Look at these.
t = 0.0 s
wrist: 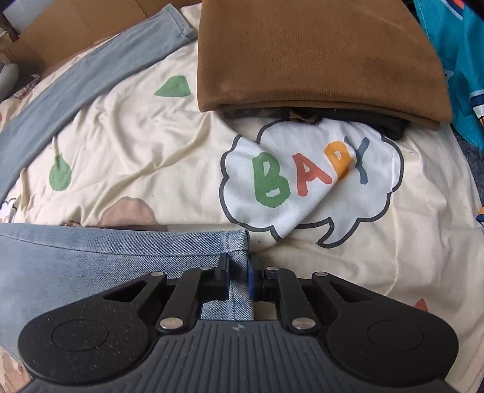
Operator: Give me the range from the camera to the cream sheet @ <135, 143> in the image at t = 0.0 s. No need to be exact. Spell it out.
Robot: twenty-four centimetres
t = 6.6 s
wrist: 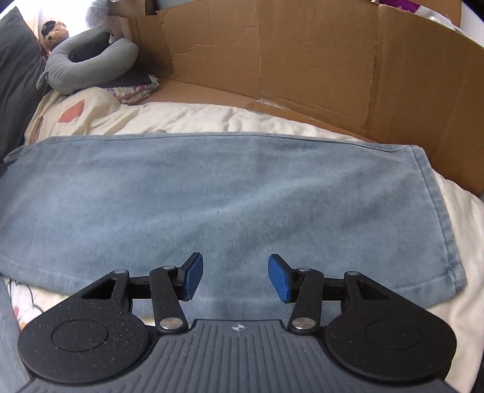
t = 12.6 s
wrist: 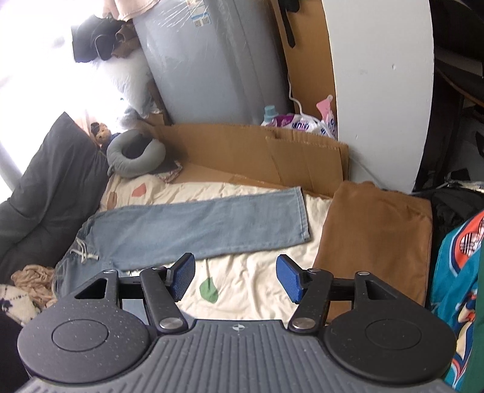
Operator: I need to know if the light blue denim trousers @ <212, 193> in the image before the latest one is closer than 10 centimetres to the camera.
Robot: no
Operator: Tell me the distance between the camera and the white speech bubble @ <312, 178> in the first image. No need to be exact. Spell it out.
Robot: eighteen centimetres
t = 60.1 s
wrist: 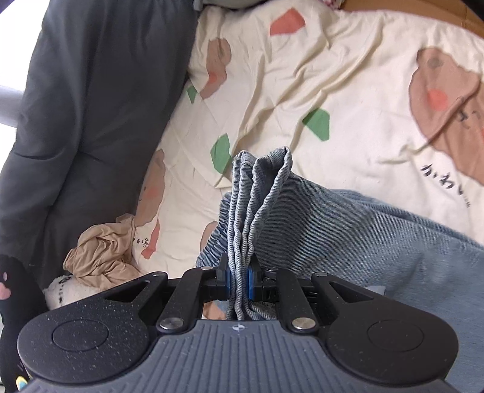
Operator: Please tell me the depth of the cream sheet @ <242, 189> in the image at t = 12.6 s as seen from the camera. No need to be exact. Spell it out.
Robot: eighty-three centimetres
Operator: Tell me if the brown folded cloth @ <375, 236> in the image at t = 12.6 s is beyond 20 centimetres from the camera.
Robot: yes
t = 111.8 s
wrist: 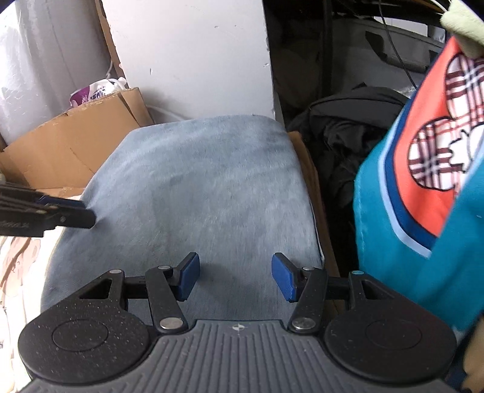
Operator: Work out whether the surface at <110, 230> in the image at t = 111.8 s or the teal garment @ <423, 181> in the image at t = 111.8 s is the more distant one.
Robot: the surface at <110, 230> in the image at t = 111.8 s
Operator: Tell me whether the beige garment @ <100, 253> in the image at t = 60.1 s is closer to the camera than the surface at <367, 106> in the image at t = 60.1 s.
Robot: no
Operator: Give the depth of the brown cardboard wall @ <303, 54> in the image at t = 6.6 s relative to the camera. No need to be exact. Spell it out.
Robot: twenty-nine centimetres
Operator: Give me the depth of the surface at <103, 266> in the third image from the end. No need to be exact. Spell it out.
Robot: seventy-one centimetres
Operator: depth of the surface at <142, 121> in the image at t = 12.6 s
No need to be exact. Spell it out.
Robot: one hundred one centimetres
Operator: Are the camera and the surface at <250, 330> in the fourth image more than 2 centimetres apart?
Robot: yes
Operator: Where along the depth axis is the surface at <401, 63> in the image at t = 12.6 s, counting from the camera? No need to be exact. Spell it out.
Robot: thirty-one centimetres
